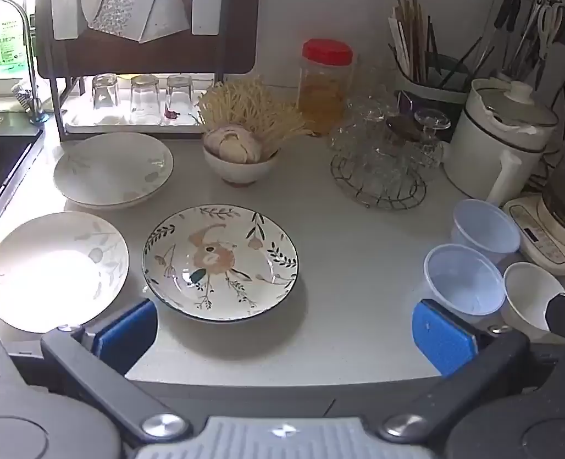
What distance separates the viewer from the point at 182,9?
1.820ft

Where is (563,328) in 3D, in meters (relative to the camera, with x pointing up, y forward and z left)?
(-0.051, 0.165, -0.138)

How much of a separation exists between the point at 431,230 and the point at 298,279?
244 mm

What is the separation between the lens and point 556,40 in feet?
2.370

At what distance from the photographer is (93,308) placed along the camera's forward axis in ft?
1.388

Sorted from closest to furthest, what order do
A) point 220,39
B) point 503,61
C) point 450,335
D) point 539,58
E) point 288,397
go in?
point 450,335
point 288,397
point 220,39
point 539,58
point 503,61

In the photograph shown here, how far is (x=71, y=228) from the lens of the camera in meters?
0.485

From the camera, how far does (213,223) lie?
0.542m

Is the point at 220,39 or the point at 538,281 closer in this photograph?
the point at 538,281

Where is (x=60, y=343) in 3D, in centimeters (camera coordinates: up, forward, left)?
(-2.7, 8.4, 5.2)

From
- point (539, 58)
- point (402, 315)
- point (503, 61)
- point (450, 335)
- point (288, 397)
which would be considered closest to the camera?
point (450, 335)

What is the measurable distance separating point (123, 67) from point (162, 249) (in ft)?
1.233

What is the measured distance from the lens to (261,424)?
0.203 feet

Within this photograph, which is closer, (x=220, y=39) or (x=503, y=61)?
(x=220, y=39)

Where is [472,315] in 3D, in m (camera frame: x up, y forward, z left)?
(-0.104, 0.447, -0.226)

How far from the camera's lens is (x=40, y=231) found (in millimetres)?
467

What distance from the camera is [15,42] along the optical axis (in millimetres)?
686

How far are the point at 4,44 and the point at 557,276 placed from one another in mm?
1177

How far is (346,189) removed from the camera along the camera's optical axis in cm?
65.8

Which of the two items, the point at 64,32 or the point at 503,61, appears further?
the point at 503,61

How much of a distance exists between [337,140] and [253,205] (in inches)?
6.48

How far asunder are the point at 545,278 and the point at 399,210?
25.6 centimetres

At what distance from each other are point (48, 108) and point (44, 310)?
1.641 feet
